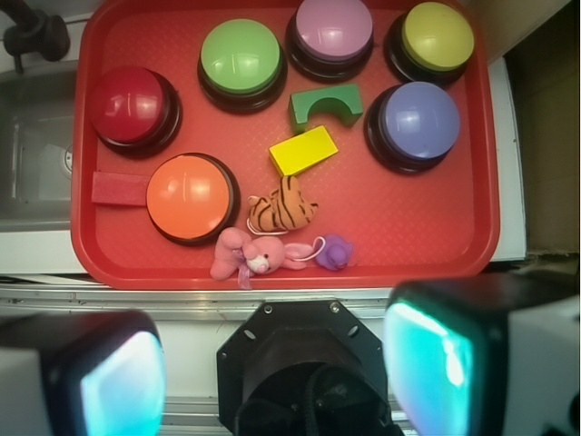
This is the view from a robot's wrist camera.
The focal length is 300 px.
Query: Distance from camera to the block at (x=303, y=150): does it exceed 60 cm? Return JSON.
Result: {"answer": false}
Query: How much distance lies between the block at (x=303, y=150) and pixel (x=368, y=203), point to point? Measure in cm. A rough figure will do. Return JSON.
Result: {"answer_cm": 8}
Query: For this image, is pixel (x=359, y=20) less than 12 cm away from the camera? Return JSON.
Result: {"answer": false}
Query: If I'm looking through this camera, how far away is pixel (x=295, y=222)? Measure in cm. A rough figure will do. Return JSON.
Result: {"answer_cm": 25}
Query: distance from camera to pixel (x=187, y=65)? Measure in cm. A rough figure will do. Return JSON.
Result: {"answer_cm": 29}
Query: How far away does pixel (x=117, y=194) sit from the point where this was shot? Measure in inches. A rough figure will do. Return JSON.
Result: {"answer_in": 11}
